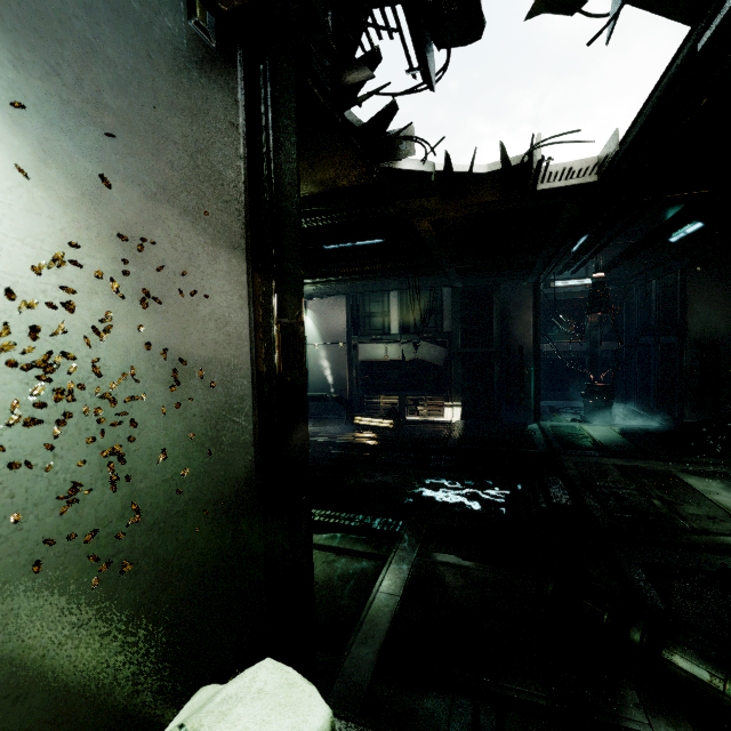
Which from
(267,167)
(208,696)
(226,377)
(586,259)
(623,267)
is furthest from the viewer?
(623,267)

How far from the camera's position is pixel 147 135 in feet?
3.81

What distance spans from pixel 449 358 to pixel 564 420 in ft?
13.6

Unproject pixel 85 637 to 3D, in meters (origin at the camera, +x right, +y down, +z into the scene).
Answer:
(-0.74, 0.72, 0.97)

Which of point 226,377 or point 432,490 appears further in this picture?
point 432,490

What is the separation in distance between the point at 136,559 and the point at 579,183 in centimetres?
519

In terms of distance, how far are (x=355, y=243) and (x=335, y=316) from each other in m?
5.01

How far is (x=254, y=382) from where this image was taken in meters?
1.66

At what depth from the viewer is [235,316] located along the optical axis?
1.55 metres

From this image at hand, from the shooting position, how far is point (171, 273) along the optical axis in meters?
1.24

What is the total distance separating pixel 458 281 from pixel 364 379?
4698mm

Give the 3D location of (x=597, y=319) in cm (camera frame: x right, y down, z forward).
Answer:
(749, -149, 1177)

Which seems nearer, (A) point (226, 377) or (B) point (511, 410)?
(A) point (226, 377)

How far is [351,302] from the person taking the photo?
12984 mm

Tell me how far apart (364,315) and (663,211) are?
27.1ft

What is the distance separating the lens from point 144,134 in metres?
1.15

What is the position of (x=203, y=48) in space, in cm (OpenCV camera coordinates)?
(-61, -120, 139)

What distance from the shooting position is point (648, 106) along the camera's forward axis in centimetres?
297

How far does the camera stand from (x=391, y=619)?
3.27m

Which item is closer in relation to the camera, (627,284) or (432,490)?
(432,490)

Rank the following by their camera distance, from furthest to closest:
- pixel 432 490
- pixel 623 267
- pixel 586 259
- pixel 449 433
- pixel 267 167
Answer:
pixel 623 267 > pixel 586 259 > pixel 449 433 > pixel 432 490 > pixel 267 167

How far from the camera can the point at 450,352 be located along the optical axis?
11938mm

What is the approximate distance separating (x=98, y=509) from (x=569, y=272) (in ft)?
52.6
